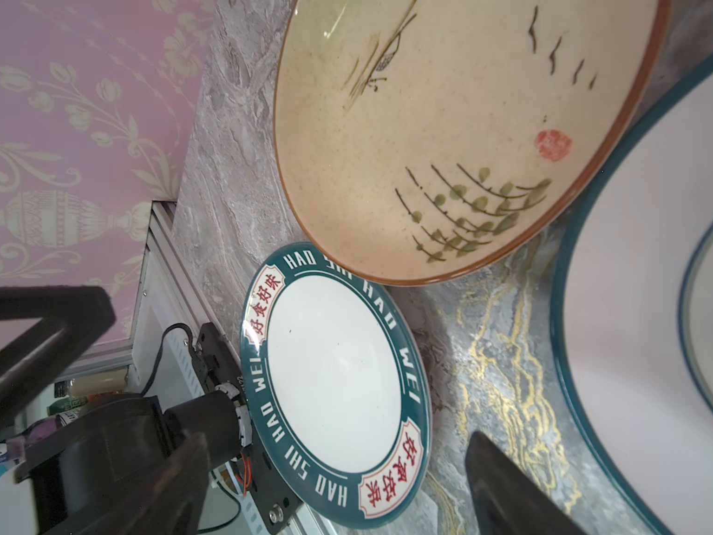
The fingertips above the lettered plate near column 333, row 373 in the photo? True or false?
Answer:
False.
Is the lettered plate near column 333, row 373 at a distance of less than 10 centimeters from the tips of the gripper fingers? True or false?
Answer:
False.
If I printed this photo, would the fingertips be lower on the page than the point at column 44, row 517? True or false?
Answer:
False.
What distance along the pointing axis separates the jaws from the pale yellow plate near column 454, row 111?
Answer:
10.6 centimeters.
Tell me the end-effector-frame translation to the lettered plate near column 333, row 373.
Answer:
Right by 0.1 centimeters, down by 7.4 centimeters, forward by 10.9 centimeters.
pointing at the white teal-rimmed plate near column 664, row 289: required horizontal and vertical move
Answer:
Right by 11.9 centimeters, up by 3.2 centimeters.
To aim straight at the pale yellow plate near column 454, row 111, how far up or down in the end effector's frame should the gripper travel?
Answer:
Up by 8.4 centimeters.
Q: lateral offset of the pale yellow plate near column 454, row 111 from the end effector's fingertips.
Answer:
Right by 6.0 centimeters.
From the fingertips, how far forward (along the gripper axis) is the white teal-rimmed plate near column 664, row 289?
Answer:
3.4 centimeters.
